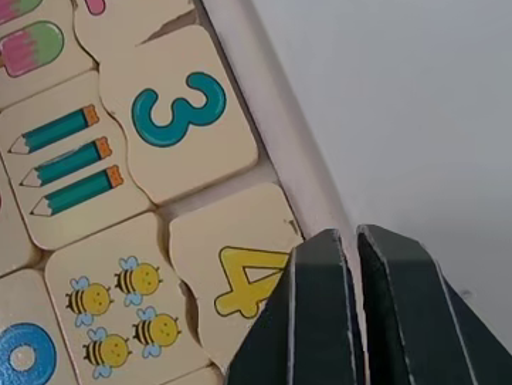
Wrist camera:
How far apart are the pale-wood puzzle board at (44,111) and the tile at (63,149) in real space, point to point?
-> 0.011 meters
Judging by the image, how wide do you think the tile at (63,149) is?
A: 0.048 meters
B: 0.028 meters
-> B
